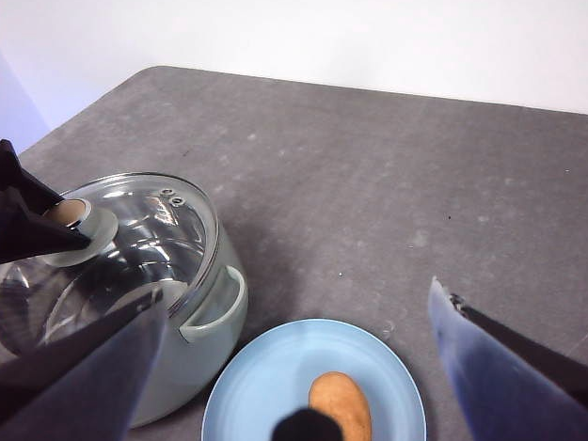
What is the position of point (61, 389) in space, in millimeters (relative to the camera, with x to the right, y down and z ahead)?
(-43, 32, 80)

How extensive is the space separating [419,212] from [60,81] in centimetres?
119.4

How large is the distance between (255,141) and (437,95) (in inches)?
13.17

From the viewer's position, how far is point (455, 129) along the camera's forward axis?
677mm

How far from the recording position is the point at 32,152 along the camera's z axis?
0.819 metres

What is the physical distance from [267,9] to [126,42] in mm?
428

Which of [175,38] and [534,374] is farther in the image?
[175,38]

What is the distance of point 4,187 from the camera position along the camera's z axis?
341mm

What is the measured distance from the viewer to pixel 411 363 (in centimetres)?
42.7

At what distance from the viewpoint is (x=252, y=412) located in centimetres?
41.4

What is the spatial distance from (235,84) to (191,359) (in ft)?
2.181

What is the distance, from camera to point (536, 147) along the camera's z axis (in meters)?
0.618

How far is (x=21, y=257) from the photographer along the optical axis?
329 mm

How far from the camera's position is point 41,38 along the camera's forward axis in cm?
118.1

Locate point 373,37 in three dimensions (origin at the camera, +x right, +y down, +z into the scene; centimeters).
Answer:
(14.0, -32.0, 74.0)

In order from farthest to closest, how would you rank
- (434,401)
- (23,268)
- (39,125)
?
1. (39,125)
2. (23,268)
3. (434,401)

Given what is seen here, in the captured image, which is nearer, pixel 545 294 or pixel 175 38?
pixel 545 294

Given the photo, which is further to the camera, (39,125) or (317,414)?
(39,125)

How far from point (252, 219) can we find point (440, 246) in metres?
0.256

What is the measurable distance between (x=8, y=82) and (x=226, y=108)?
965 mm

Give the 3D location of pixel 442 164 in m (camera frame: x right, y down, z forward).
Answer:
(0.219, -0.083, 0.623)

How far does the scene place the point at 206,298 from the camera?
368mm

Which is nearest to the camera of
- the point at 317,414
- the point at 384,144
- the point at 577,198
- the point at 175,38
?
the point at 317,414
